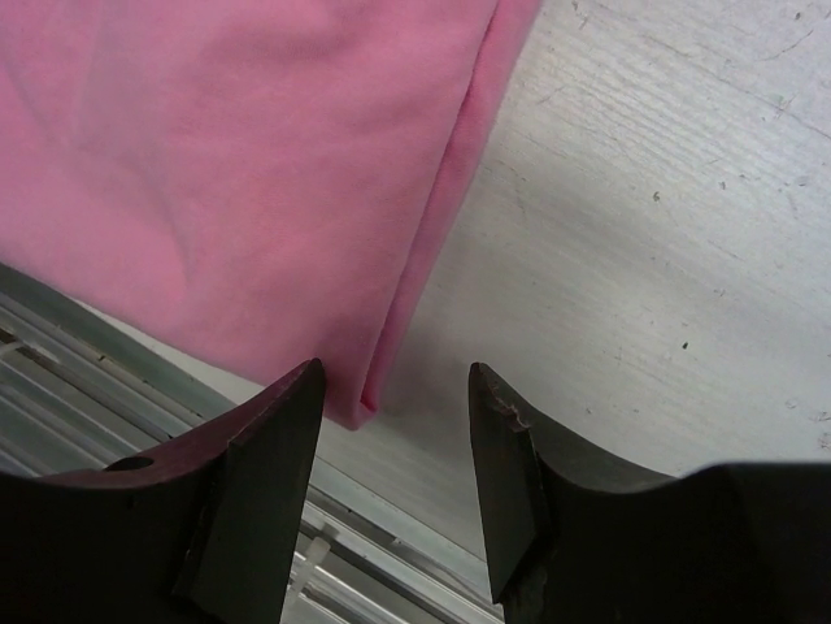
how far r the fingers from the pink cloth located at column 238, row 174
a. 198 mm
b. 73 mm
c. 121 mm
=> b
